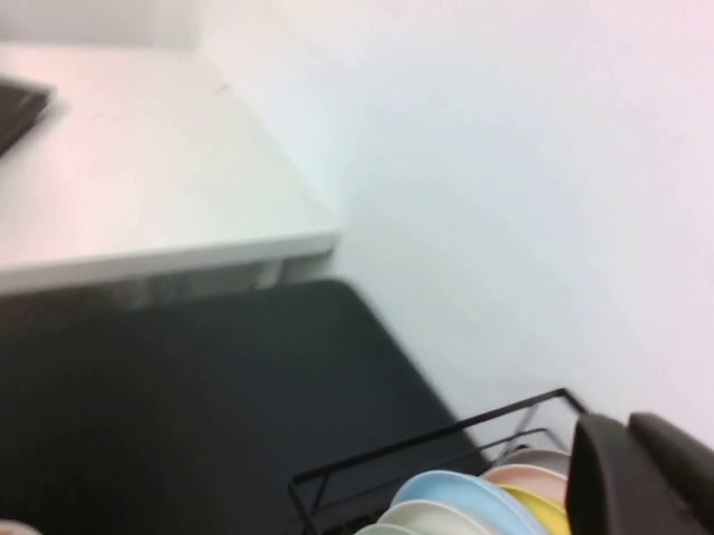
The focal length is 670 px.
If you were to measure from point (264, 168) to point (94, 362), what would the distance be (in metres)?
0.399

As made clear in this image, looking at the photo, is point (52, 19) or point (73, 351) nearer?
point (73, 351)

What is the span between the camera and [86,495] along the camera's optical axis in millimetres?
514

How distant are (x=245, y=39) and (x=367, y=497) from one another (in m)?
0.713

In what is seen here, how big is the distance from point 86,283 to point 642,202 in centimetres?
54.3

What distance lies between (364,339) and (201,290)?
0.194 metres

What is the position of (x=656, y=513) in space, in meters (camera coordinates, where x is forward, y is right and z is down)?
(0.084, 0.038, 0.029)

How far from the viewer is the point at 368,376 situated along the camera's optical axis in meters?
0.682

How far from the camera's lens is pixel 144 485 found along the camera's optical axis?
53.2 cm

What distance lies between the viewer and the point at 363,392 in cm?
66.3

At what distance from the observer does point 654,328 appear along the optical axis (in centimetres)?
56.1

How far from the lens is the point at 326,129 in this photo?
2.875 ft

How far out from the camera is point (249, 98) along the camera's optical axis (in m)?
1.032

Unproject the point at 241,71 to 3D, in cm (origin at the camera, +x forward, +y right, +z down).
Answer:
(103.4, -16.2, -31.4)

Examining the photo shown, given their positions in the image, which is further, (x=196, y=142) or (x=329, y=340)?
(x=196, y=142)

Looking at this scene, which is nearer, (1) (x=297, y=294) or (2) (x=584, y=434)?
(2) (x=584, y=434)

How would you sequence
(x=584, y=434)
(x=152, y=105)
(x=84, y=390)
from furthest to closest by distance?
1. (x=152, y=105)
2. (x=84, y=390)
3. (x=584, y=434)

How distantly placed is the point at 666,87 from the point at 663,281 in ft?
0.498

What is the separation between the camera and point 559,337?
63.8cm

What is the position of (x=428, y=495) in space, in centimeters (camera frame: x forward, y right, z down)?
(47.1, 5.7, 15.3)

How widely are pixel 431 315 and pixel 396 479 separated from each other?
0.238m

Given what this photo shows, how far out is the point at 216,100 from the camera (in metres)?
1.024

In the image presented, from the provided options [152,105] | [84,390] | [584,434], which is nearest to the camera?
[584,434]
